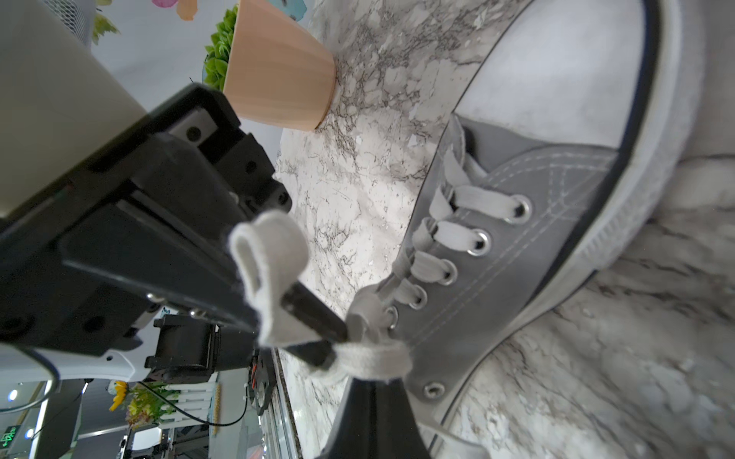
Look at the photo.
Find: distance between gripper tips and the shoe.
9.9 centimeters in a straight line.
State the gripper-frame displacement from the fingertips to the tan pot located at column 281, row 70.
Estimate: 10.5 centimeters to the left, 10.7 centimeters up and 28.2 centimeters forward.
